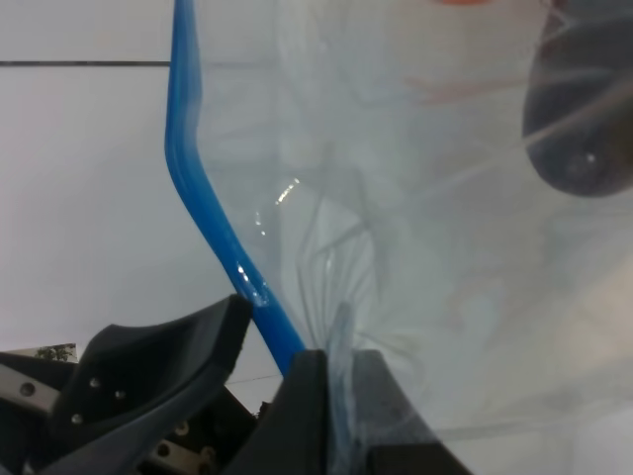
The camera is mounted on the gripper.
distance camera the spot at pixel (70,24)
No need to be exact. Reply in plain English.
Measured from the camera, the spot at pixel (70,24) is 464mm away.

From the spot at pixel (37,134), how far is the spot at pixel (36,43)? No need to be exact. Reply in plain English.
The vector from the spot at pixel (37,134) to the spot at pixel (36,43) has a length of 68mm.

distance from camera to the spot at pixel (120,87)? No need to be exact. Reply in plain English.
The depth at the spot at pixel (120,87) is 480mm.

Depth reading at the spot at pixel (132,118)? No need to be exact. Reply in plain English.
Seen from the camera, the spot at pixel (132,118) lies at a depth of 484mm.

